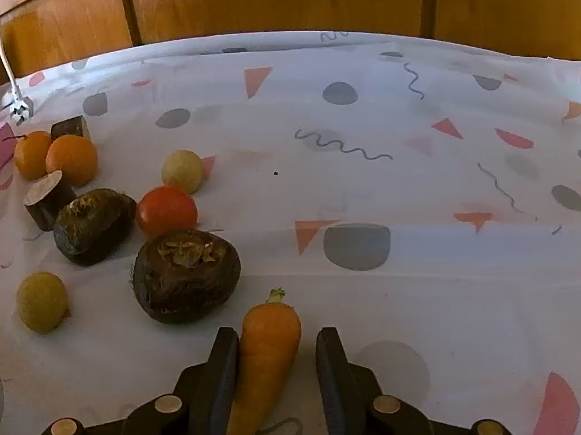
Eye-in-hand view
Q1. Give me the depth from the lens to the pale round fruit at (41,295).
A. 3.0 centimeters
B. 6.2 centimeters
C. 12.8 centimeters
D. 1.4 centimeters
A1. C

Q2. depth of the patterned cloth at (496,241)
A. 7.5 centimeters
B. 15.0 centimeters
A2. B

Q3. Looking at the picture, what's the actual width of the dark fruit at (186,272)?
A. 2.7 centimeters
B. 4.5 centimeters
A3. B

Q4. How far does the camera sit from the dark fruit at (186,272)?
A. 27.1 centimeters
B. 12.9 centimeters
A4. B

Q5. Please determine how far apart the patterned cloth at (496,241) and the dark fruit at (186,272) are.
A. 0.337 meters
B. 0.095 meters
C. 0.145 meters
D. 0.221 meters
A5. C

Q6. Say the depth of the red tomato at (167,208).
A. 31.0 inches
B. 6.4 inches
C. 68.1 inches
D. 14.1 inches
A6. B

